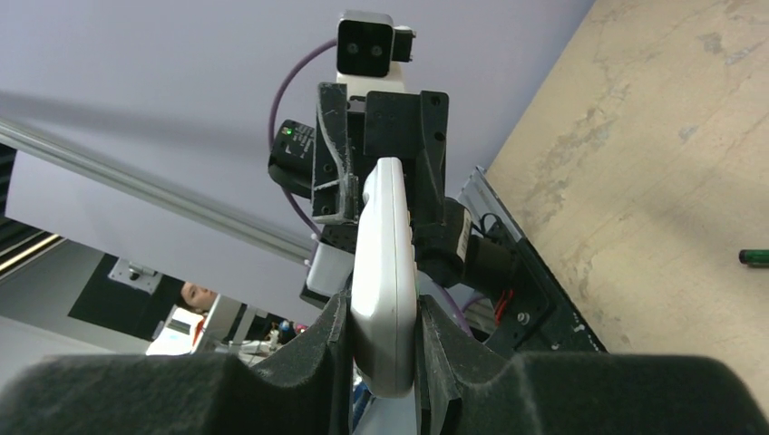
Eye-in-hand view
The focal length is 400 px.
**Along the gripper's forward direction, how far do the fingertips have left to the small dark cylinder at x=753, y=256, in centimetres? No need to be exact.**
7 cm forward.

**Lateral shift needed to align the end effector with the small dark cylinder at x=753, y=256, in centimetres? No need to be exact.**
Best guess: 23 cm right.

